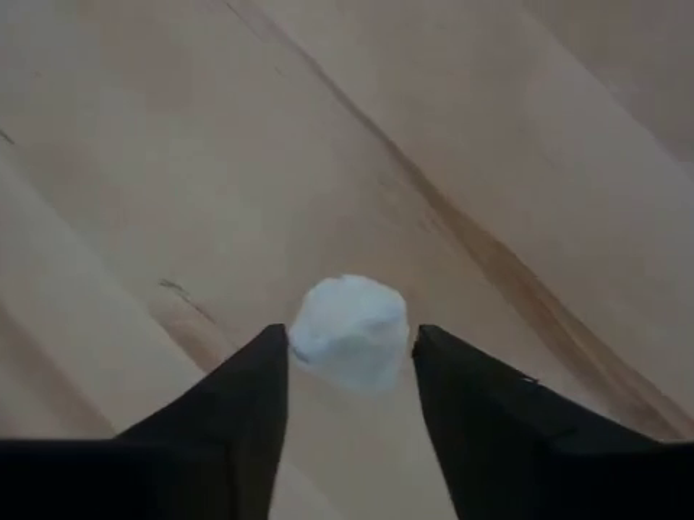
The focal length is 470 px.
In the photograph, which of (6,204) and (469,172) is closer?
(469,172)

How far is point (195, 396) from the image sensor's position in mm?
69

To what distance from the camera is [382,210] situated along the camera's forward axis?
13.4 centimetres

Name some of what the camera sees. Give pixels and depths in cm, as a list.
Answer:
- small whitish rounded bulb (349, 331): 11.2 cm

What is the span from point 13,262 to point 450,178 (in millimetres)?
147

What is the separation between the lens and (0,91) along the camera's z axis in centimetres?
14.6

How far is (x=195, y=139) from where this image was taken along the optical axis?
139 mm

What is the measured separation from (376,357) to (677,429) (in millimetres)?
85

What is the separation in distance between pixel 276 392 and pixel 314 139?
7.7 centimetres

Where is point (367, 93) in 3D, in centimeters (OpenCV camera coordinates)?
(0.6, -4.6, 13.1)

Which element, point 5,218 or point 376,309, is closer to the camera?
point 376,309

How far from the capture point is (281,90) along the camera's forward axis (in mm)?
134

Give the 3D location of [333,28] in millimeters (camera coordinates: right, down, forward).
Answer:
(-4, -64, 129)

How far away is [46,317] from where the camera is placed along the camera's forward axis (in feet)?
0.508

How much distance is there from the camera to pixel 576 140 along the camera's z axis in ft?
0.412

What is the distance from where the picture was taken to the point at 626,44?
0.121 m

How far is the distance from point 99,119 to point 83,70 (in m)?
0.016

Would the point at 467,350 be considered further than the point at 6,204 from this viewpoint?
No
